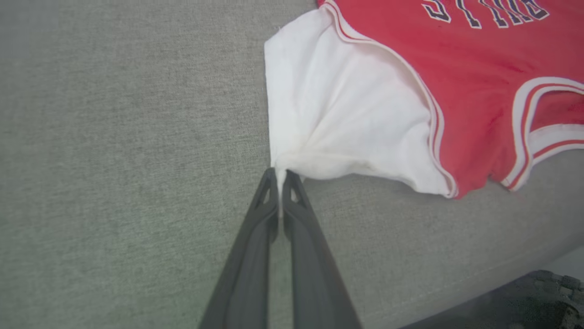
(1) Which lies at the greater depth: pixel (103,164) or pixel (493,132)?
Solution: pixel (493,132)
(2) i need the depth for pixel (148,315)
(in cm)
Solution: approx. 10.4 cm
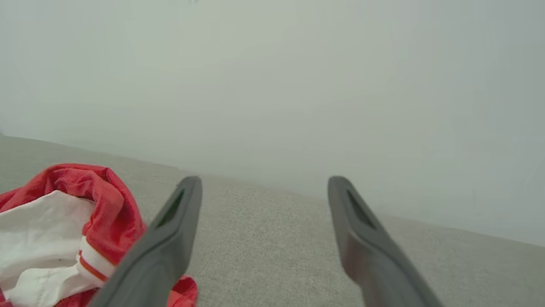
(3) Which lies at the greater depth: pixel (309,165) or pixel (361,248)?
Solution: pixel (309,165)
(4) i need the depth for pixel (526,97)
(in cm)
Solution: approx. 49.3 cm
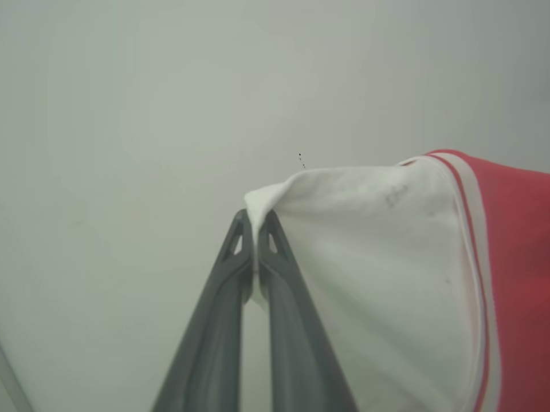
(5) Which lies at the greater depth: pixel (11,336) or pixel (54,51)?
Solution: pixel (11,336)
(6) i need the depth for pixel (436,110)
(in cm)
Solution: approx. 63.4 cm
